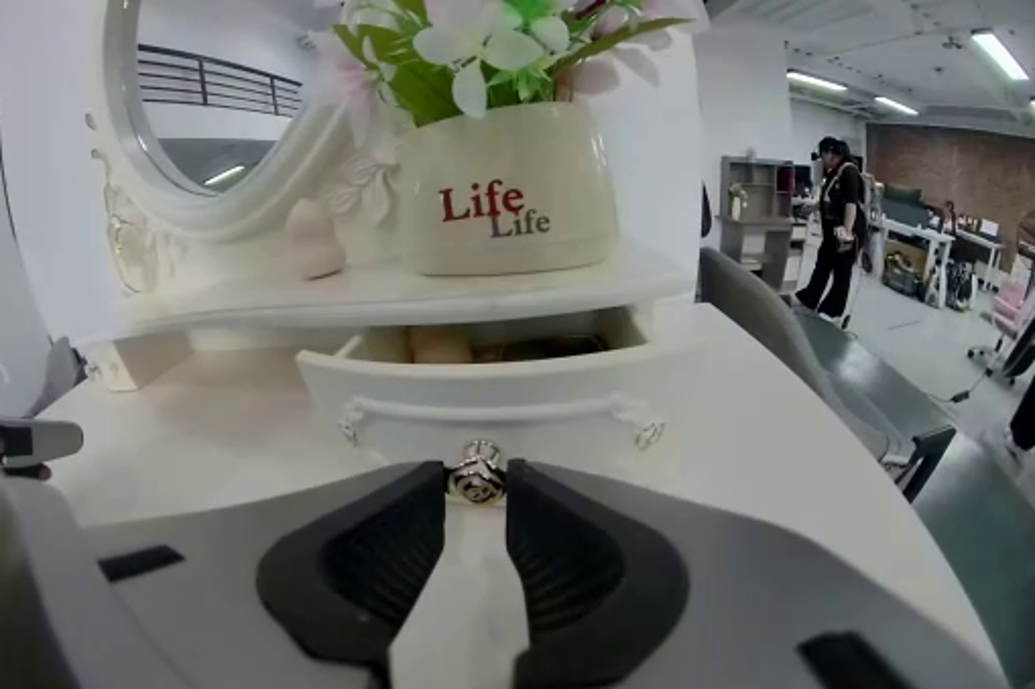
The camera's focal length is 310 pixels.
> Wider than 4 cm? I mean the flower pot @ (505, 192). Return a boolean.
true
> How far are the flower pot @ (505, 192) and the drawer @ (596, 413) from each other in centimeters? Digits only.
10
